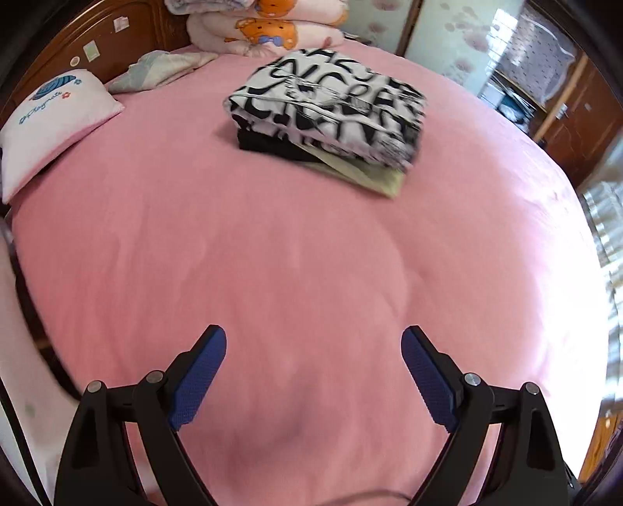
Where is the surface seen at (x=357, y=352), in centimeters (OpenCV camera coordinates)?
(3.3, 6.4, 16.2)

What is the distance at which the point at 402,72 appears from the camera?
0.496 meters

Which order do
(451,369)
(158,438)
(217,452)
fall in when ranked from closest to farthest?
(158,438), (451,369), (217,452)

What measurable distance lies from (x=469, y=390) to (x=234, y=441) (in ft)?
0.478

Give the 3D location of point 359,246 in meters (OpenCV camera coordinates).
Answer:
(0.041, -0.014, 0.201)

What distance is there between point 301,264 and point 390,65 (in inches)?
28.45

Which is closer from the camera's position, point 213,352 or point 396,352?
point 213,352

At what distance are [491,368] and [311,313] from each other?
0.616 feet

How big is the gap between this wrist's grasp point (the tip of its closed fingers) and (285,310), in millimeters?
43

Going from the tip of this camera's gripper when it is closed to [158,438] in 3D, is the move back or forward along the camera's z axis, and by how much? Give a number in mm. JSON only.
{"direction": "back", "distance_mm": 88}

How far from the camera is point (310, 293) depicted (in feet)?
0.583

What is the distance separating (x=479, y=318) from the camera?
18.6cm

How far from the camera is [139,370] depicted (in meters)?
0.130

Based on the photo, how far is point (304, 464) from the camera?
0.401ft

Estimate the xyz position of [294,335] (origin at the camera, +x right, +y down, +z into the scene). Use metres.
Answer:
(-0.012, 0.050, 0.162)

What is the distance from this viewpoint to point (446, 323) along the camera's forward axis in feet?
0.589

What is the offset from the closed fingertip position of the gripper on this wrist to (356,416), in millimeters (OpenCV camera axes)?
(32, 73, 11)

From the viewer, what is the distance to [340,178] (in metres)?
0.234

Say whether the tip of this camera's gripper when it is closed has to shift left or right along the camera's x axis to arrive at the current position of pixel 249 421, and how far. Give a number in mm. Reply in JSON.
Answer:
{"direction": "left", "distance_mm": 41}

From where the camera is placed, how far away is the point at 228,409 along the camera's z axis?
0.133 m

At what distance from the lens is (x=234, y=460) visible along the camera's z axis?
117 millimetres

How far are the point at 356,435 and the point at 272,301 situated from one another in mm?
117

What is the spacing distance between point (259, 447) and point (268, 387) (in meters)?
0.046

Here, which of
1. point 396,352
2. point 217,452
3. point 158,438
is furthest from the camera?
point 396,352

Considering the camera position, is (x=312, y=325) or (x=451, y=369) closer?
(x=451, y=369)

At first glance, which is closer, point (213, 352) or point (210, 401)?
point (213, 352)
